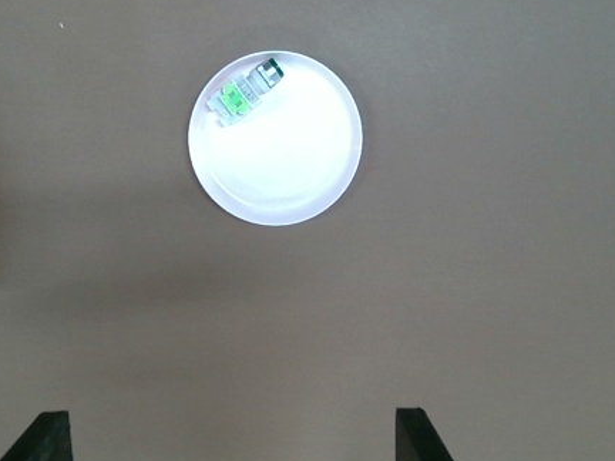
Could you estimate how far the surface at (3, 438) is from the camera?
Approximately 65.6 centimeters.
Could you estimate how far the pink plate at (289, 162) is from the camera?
Approximately 60.4 centimeters.
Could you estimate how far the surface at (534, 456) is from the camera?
Approximately 70.8 centimeters.
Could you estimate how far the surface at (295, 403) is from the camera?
Approximately 67.1 centimeters.
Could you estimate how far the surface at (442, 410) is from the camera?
Approximately 68.5 centimeters.
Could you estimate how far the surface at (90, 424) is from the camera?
Approximately 65.9 centimeters.
